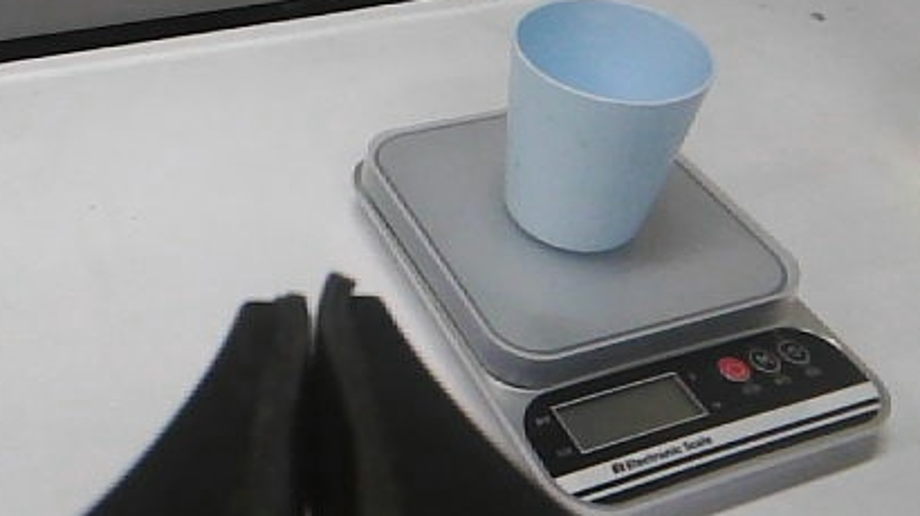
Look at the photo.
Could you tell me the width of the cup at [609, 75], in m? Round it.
Roughly 0.06 m.
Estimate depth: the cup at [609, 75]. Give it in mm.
Roughly 459 mm.
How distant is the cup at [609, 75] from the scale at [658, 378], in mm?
Roughly 123 mm.
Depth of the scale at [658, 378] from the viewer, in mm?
Roughly 416 mm.
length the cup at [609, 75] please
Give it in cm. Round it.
Roughly 10 cm.
